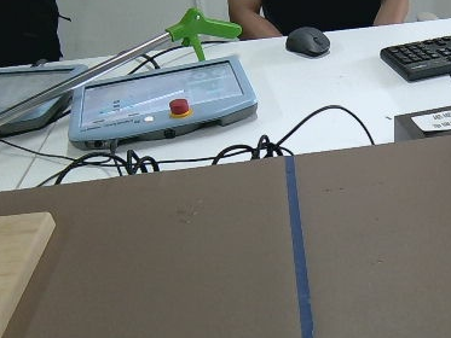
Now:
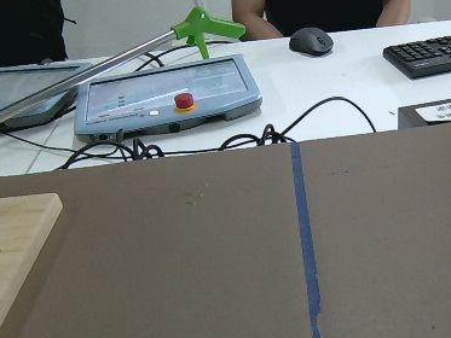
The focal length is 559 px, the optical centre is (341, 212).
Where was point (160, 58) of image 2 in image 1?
[155, 59]
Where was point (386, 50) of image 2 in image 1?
[383, 51]
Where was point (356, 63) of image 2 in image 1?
[353, 64]
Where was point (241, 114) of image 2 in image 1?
[237, 119]
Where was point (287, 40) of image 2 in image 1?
[283, 39]
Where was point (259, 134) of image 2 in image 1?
[254, 144]
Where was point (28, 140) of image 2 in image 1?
[22, 147]
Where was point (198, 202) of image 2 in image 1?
[192, 220]
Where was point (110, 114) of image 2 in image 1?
[105, 119]
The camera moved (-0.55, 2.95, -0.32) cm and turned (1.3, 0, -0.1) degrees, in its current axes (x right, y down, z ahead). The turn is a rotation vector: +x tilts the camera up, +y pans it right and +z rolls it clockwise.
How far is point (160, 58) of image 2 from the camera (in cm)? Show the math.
Same point in image 1: (155, 59)
Lens distortion: small
Without the rotation = (155, 59) rotated by (-1.3, 0, 0.1) degrees = (156, 72)
Parallax in y = 72 - 58 = 14 px
Pixels from centre = 72 - 212 = -140 px
Depth = (focal length * move down - pixels from centre * move ahead) / parallax = (559 * 2.95 - (-140) * (-0.32)) / 14 = (1649.05 - 44.8) / 14 = 1604.25 / 14 = 114.6 cm
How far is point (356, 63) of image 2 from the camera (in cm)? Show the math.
Same point in image 1: (353, 64)
Lens distortion: small
Without the rotation = (353, 64) rotated by (-1.3, 0, 0.1) degrees = (353, 78)
Parallax in y = 78 - 63 = 15 px
Pixels from centre = 78 - 212 = -134 px
Depth = (focal length * move down - pixels from centre * move ahead) / parallax = (559 * 2.95 - (-134) * (-0.32)) / 15 = (1649.05 - 42.88) / 15 = 1606.17 / 15 = 107.1 cm
